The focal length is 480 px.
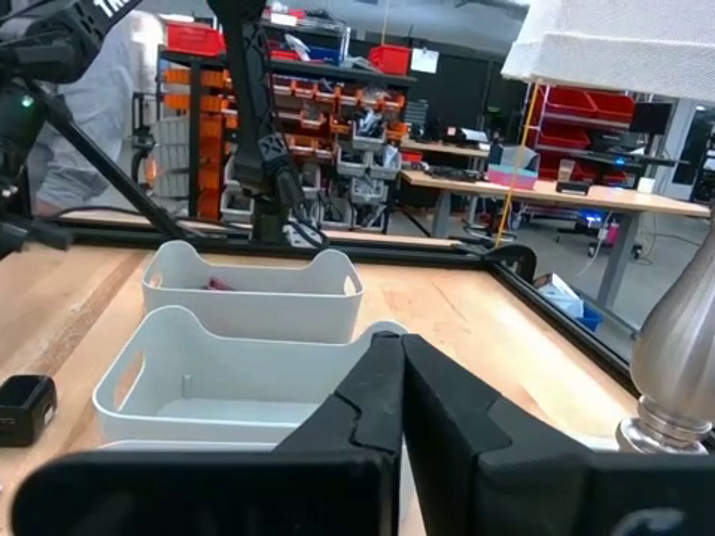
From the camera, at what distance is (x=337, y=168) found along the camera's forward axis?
6.898 ft

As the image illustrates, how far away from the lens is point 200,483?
1.34 inches

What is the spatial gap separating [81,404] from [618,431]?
1.199 ft

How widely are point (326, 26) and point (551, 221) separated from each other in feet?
7.545

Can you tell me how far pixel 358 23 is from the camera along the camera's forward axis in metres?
3.621

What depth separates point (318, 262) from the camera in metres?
0.520

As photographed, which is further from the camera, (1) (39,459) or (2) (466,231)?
(2) (466,231)

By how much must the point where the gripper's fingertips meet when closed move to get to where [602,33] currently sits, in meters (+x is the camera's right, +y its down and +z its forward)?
(0.072, -0.096, 0.051)

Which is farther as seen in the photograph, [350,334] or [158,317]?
[350,334]

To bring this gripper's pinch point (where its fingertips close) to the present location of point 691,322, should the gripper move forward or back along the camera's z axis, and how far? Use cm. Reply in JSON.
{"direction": "forward", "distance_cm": 12.9}

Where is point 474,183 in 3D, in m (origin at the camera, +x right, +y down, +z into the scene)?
(0.545, -0.393, 2.270)

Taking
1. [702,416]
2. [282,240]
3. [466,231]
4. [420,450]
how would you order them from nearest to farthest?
[420,450] < [702,416] < [282,240] < [466,231]

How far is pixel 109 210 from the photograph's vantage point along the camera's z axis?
2.619 feet

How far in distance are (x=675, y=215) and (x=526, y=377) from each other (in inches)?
97.44

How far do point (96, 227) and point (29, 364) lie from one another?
0.351m

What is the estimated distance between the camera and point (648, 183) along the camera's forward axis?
9.612ft

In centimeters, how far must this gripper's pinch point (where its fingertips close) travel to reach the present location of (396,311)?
48.2

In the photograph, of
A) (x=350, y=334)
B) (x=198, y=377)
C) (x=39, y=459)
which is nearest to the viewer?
(x=39, y=459)

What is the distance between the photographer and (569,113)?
366.2 centimetres

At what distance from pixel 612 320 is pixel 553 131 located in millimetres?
1767

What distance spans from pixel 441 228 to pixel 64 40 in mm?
2357

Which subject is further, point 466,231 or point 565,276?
point 466,231

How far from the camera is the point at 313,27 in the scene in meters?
3.356

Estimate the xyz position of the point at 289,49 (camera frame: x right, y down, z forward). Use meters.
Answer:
(-0.313, -1.004, 2.219)

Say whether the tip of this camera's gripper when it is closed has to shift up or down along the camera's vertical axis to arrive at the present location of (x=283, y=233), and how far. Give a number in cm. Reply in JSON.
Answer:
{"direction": "up", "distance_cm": 7.1}

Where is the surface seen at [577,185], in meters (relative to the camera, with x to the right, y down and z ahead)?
(1.133, -0.427, 2.504)

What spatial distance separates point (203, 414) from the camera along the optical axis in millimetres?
358
